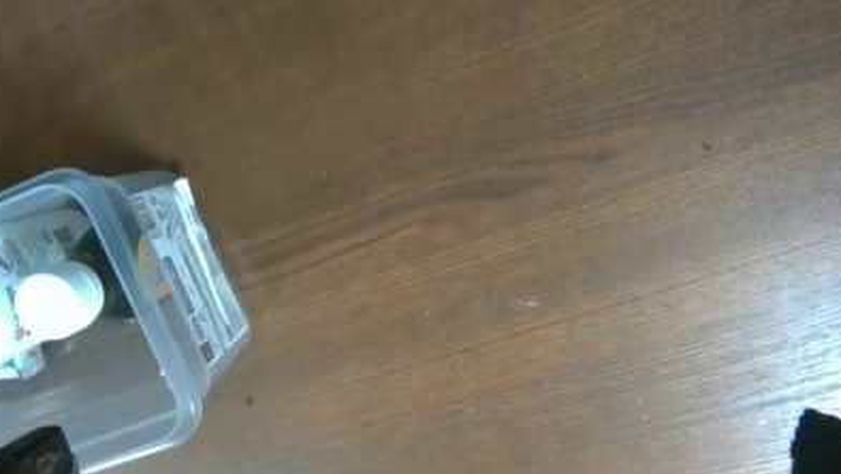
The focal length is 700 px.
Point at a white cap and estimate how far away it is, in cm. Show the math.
Location: (58, 297)
Edges: (19, 319), (101, 283)
Size in pixels = √((101 − 19)² + (319 − 283)²) = 90 px
Physical size ≈ 3.6 cm
Distance = focal length × physical size / size in pixels = 700 × 3.6 / 90 = 28.0 cm
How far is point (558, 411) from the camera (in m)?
0.38
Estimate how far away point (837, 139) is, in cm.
33.2
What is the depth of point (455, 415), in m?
0.39
